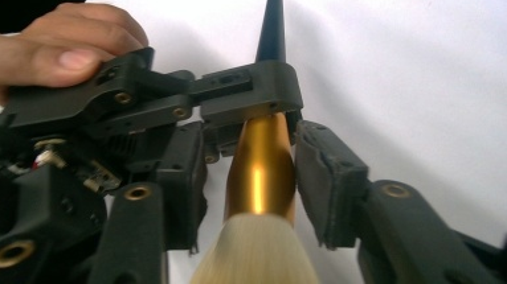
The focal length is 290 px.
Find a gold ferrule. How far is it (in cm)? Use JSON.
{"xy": [260, 184], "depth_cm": 8.3}
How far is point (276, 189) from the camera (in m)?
0.08
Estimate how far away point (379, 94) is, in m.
0.15
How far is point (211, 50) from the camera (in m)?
0.23
